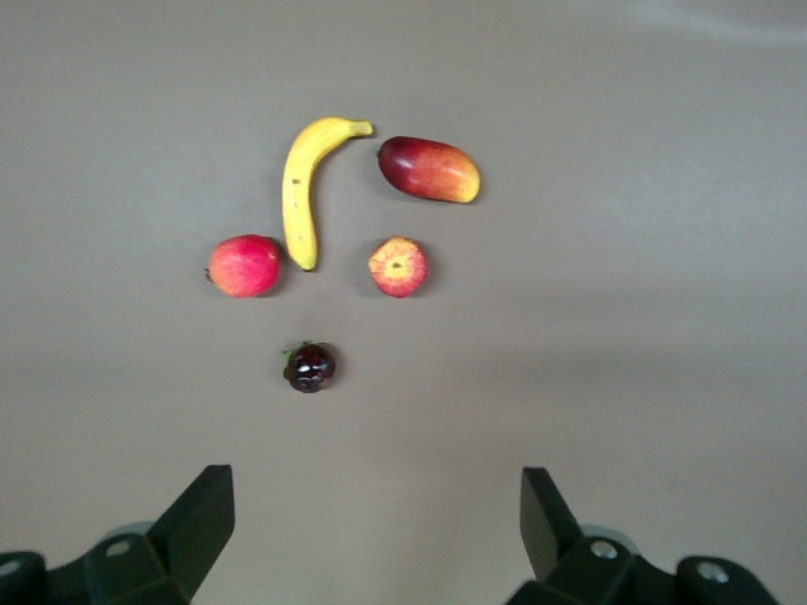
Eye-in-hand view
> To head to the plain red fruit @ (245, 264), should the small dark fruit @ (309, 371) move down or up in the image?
up
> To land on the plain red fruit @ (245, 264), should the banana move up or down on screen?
down
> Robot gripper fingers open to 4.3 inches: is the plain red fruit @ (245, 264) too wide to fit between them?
no
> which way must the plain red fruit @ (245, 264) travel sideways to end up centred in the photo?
right
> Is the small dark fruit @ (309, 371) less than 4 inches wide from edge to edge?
yes
